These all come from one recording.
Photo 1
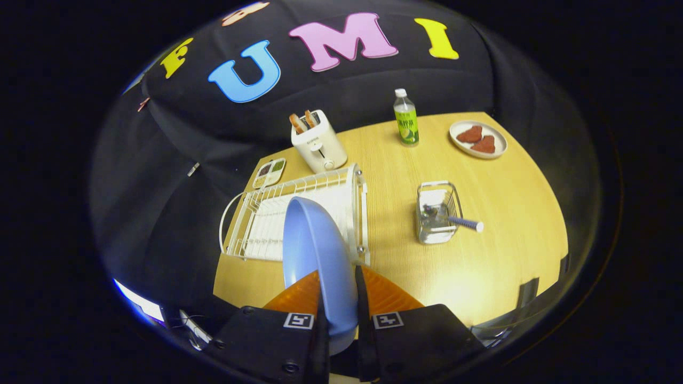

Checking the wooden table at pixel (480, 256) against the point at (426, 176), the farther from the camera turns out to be the point at (426, 176).
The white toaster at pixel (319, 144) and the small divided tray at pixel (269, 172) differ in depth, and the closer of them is the white toaster.
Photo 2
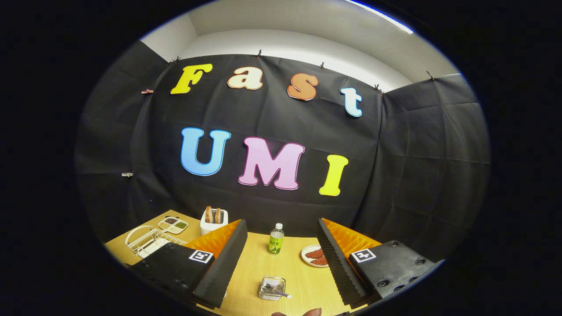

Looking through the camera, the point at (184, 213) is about 72.8 cm away.
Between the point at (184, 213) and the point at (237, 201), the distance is 41.1 cm.
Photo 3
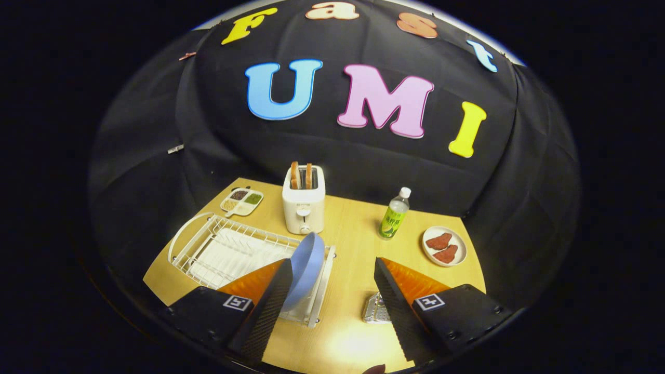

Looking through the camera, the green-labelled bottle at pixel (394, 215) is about 46.6 cm away.
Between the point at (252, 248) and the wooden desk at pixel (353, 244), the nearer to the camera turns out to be the point at (252, 248).
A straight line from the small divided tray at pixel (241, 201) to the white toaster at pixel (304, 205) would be 32.6 cm long.
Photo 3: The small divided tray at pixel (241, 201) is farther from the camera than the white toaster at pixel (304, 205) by 15.6 cm.
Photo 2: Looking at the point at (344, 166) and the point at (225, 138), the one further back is the point at (344, 166).
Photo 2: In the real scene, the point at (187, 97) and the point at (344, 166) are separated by 115.8 cm, point to point.
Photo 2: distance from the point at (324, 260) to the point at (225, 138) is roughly 88.3 cm
